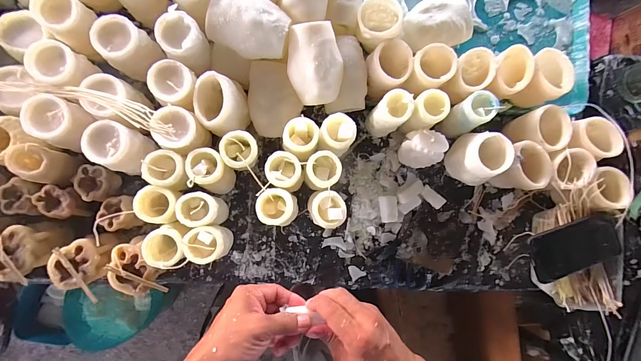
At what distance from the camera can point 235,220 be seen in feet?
1.725

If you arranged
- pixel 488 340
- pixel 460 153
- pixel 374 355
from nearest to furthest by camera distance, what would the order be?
1. pixel 374 355
2. pixel 460 153
3. pixel 488 340

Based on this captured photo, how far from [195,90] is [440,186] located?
436 mm

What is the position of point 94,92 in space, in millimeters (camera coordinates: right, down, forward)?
(-304, -119, 416)

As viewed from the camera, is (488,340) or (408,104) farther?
(488,340)

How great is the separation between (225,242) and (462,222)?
407 mm

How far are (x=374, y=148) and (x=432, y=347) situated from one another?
58.6cm

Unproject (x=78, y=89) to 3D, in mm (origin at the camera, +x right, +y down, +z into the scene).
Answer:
(-324, -121, 415)

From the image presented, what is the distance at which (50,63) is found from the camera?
0.425 metres

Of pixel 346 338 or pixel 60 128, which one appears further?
pixel 60 128

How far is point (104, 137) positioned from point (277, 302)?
320mm

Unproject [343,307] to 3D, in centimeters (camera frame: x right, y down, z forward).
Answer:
(2.7, 14.7, 35.7)

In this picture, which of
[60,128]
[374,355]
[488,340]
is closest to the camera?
[374,355]

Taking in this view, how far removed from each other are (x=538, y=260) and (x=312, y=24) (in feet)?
1.596

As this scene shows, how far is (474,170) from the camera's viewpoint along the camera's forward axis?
1.542 ft

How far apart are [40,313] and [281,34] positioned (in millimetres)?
1145

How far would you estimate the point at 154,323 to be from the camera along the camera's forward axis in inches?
44.28

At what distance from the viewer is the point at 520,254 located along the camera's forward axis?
1.823ft

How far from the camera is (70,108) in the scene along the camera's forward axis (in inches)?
16.61

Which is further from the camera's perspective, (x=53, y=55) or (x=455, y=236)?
(x=455, y=236)

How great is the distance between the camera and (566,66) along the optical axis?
19.32 inches

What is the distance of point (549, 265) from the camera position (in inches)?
18.20

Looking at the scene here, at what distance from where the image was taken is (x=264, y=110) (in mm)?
492
